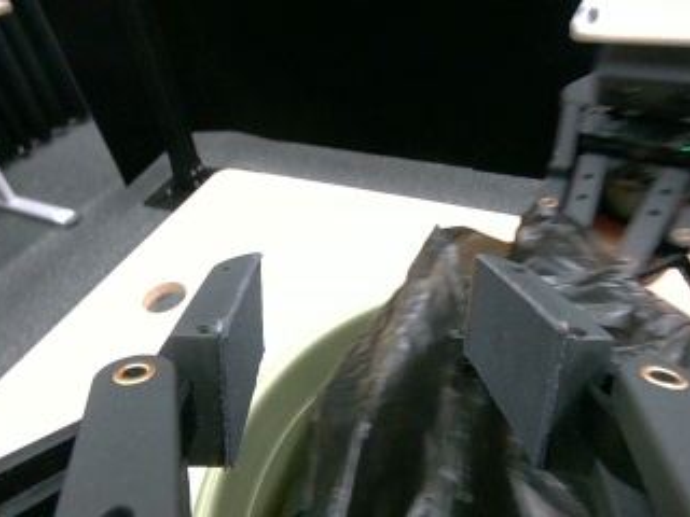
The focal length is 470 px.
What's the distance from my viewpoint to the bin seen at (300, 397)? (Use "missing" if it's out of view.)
0.206 m
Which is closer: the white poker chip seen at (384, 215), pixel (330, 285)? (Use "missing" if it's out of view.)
missing
